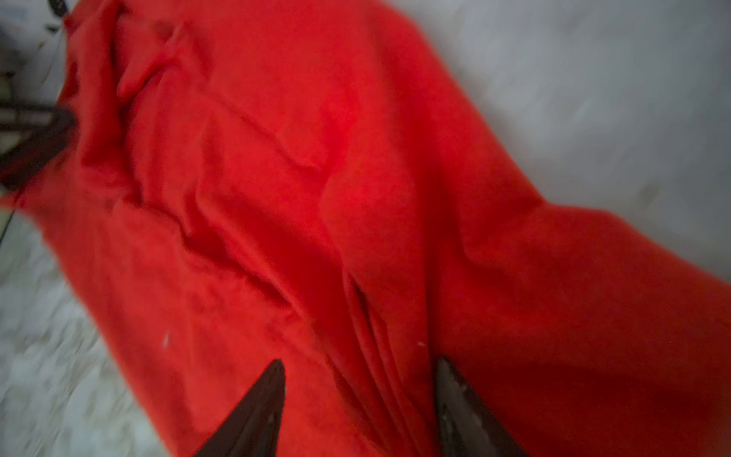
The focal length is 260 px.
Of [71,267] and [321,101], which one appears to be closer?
[321,101]

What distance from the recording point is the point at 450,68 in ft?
0.352

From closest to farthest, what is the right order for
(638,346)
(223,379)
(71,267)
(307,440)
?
(638,346) < (307,440) < (223,379) < (71,267)

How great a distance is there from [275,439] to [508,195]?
108mm

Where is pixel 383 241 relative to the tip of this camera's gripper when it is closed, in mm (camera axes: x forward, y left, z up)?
(2, -10, 45)

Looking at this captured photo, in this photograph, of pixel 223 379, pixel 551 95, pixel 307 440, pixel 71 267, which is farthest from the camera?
pixel 71 267

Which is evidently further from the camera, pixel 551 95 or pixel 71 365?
pixel 71 365

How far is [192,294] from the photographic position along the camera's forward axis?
0.149 meters

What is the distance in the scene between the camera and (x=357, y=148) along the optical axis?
0.103 metres

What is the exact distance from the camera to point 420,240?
94 millimetres

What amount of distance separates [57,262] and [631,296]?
43.0cm

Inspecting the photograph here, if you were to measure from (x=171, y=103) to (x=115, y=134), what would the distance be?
7.4 cm

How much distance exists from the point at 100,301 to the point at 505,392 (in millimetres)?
284

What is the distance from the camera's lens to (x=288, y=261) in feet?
0.388

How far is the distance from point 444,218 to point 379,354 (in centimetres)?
5.5

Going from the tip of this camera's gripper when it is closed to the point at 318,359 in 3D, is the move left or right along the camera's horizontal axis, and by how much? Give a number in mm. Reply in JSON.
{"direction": "left", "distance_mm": 17}

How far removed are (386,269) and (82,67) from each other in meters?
0.310

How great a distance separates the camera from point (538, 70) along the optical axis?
0.094m

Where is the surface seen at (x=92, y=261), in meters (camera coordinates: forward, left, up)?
(0.215, 0.224, -0.028)

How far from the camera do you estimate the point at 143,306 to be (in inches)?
7.14

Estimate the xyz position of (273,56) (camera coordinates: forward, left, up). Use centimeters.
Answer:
(13.6, 4.6, 8.4)

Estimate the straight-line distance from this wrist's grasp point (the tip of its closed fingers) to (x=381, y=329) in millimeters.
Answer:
17

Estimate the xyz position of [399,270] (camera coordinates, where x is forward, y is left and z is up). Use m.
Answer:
(0.094, -0.015, -0.015)

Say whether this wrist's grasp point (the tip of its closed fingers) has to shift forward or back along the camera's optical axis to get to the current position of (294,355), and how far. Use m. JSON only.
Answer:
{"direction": "forward", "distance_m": 0.027}

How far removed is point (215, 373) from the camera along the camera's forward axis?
0.141 m

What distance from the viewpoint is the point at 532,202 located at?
3.36 inches

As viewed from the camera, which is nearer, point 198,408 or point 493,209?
point 493,209
